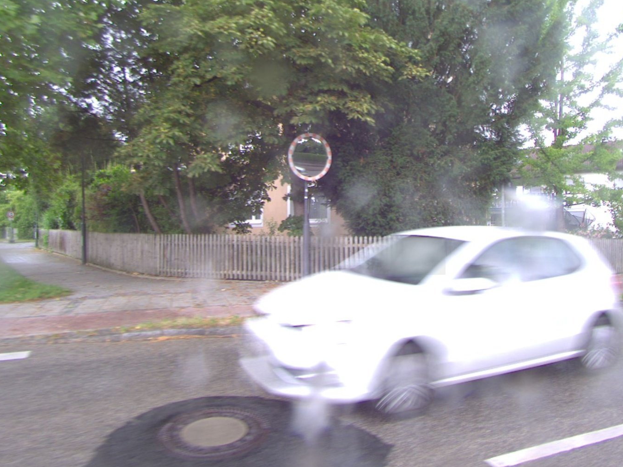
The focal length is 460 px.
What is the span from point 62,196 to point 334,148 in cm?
1405

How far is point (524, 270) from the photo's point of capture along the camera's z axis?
4629 millimetres

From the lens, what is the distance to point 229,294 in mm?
8083

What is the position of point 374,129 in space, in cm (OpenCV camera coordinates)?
(142, -226, 1019)

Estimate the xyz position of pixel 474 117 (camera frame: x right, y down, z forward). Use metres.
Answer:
(3.37, -2.31, 9.21)

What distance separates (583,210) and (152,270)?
127ft

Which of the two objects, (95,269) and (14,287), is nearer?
(14,287)

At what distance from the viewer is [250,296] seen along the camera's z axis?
8167 mm

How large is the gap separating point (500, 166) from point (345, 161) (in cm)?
344

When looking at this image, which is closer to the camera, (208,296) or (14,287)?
(208,296)

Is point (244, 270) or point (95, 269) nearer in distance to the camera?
point (244, 270)

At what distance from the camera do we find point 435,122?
9.65 m

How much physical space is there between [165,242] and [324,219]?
24.1 feet

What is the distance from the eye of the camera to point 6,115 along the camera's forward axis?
1276 cm

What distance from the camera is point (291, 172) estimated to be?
31.5 feet

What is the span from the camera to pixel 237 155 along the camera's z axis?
40.0 ft

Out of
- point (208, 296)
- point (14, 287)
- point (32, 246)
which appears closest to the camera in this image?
point (208, 296)

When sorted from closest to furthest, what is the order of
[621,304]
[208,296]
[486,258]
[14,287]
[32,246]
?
[486,258], [621,304], [208,296], [14,287], [32,246]

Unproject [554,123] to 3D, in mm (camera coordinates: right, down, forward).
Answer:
(7392, -3231, 13510)

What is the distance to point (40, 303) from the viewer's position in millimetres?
7457

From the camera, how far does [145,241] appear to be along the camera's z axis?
1140 centimetres

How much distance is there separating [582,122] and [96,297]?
1468 centimetres

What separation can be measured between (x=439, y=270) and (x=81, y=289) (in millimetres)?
7299
